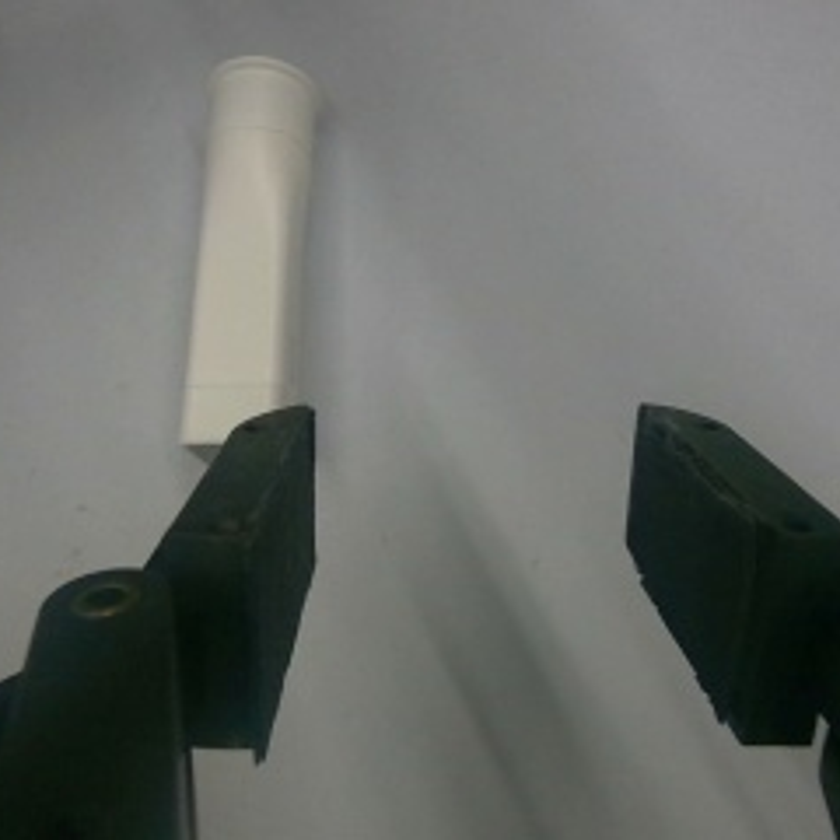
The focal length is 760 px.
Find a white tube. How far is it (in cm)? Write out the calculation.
Location: (253, 246)
Edges: (198, 254), (303, 262)
Span in pixels = √((303 − 198)² + (262 − 254)²) = 105 px
Physical span ≈ 2.2 cm
Depth = focal length × physical span ÷ span in pixels = 760 × 2.2 ÷ 105 = 15.9 cm
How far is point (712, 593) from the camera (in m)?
0.080
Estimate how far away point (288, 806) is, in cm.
13.8
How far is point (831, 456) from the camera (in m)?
0.152
